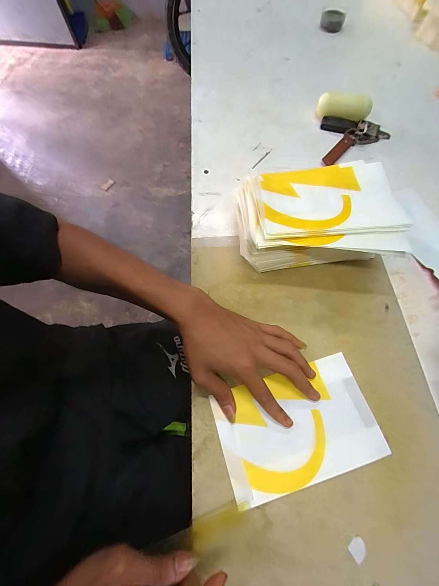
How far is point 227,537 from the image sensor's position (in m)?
0.26

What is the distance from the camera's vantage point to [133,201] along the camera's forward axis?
4.648ft

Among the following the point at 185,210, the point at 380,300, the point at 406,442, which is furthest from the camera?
the point at 185,210

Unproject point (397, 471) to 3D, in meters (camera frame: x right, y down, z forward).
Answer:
(0.188, 0.188, 0.274)

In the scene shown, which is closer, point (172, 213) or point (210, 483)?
point (210, 483)

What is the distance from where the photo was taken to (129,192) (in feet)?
4.76

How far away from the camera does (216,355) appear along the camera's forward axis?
10.84 inches

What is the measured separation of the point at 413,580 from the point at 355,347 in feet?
0.71

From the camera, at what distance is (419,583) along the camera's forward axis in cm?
23.9

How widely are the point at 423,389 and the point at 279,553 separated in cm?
23.4

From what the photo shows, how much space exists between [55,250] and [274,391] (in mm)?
308

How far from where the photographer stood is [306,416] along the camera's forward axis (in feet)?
0.97

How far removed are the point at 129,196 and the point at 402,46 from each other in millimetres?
1251

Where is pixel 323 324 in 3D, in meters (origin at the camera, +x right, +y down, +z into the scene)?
(0.137, 0.041, 0.342)

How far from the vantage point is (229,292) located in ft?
1.21

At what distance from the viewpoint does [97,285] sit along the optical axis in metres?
0.34

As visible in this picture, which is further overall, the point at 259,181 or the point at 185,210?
the point at 185,210

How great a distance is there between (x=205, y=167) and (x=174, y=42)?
226.0 centimetres

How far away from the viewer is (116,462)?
362 millimetres

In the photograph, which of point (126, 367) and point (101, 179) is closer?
point (126, 367)

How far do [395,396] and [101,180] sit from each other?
173.5 centimetres

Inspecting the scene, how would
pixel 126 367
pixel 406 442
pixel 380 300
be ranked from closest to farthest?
pixel 406 442 → pixel 380 300 → pixel 126 367

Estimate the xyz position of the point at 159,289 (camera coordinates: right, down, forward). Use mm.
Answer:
(-69, -5, 301)
